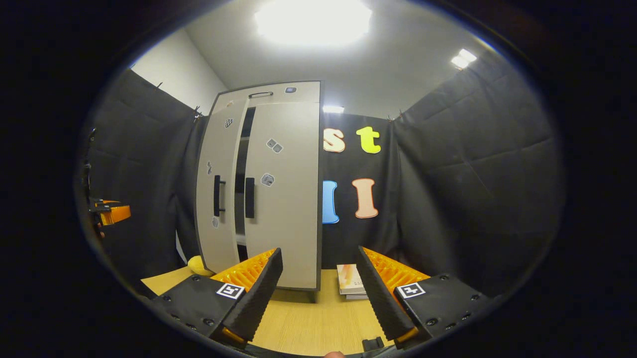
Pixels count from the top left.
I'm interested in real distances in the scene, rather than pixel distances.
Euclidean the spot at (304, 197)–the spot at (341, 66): 83.6 in
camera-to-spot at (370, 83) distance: 67.1 in
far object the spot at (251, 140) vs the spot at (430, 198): the spot at (430, 198)
